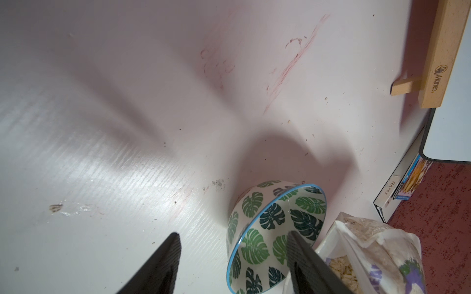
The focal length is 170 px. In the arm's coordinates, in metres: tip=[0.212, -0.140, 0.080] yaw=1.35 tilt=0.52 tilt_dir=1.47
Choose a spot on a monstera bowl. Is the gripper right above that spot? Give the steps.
Monstera bowl: pixel (276, 216)
Going straight down, the gripper lands at: (195, 177)
Gap right in the picture ~ 0.094 m
Gap up in the picture ~ -0.076 m
Picture right, in the arm's axes = (cos(yaw), sin(yaw)) = (cos(1.35), sin(1.35)) = (0.219, 0.976)
Picture up, in the arm's axes = (-sin(yaw), cos(yaw)) = (-0.976, 0.219)
Move = gap right * picture right + gap up * picture up = 0.094 * (0.219, 0.976) + (-0.076) * (-0.976, 0.219) = (0.095, 0.075) m
Goal = tip + move = (0.212, -0.140) + (0.095, 0.075) = (0.307, -0.065) m
Distance to move = sqrt(0.095**2 + 0.075**2) = 0.121 m
Lined up (within 0.02 m)? 0.121 >= 0.02, so no
